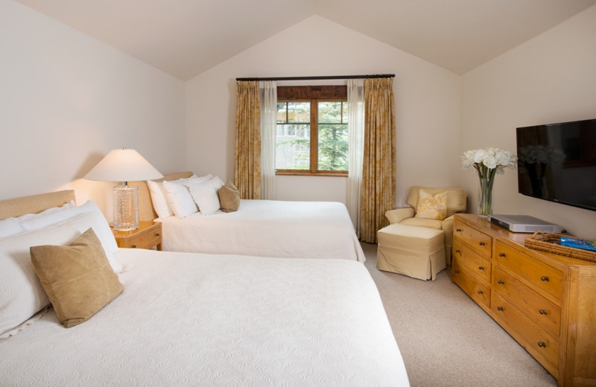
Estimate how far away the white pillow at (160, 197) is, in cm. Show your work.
Edge pixels: (152, 180), (165, 217)
Real size ~ 39.5 cm
Size in pixels = sqrt((165 - 152)**2 + (217 - 180)**2) = 39 px
Focal length ~ 330 px
Distance from the camera = focal length * real size / size in pixels = 330 * 39.5 / 39 = 334.2 cm
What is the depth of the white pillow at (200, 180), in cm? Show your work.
Edge pixels: (183, 183), (213, 176)
Real size ~ 37.9 cm
Size in pixels = sqrt((213 - 183)**2 + (183 - 176)**2) = 31 px
Distance from the camera = focal length * real size / size in pixels = 330 * 37.9 / 31 = 403.5 cm
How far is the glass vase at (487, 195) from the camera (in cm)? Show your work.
Edge pixels: (486, 178), (485, 216)
Real size ~ 34.3 cm
Size in pixels = sqrt((486 - 485)**2 + (216 - 178)**2) = 38 px
Distance from the camera = focal length * real size / size in pixels = 330 * 34.3 / 38 = 297.9 cm
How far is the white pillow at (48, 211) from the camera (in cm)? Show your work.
Edge pixels: (17, 219), (75, 202)
Real size ~ 36.1 cm
Size in pixels = sqrt((75 - 17)**2 + (219 - 202)**2) = 60 px
Distance from the camera = focal length * real size / size in pixels = 330 * 36.1 / 60 = 198.6 cm
